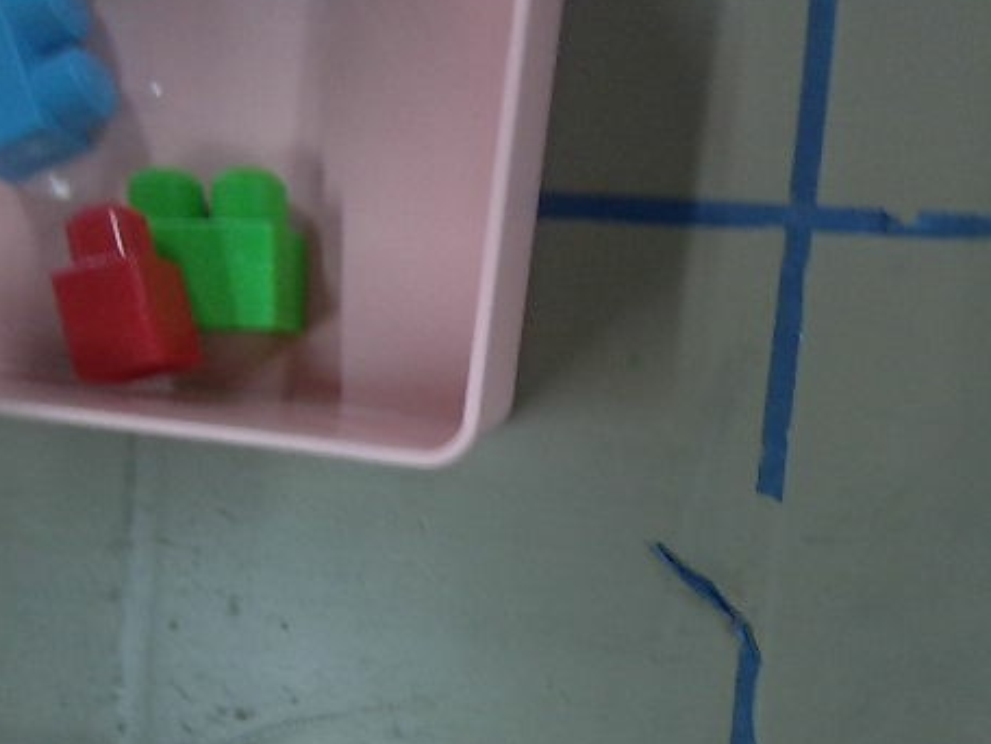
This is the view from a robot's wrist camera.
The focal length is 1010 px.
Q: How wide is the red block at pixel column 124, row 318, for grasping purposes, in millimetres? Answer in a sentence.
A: The red block at pixel column 124, row 318 is roughly 41 mm across.
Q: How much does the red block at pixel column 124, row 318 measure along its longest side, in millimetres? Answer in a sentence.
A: End to end, the red block at pixel column 124, row 318 spans about 60 mm.
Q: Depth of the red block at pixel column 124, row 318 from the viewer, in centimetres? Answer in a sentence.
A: Seen from the camera, the red block at pixel column 124, row 318 lies at a depth of 33.5 cm.
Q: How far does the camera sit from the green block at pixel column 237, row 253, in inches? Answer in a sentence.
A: The green block at pixel column 237, row 253 is at a depth of 14.0 in.
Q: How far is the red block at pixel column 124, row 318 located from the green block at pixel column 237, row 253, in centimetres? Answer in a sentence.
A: In the real scene, the red block at pixel column 124, row 318 and the green block at pixel column 237, row 253 are separated by 4.6 cm, point to point.
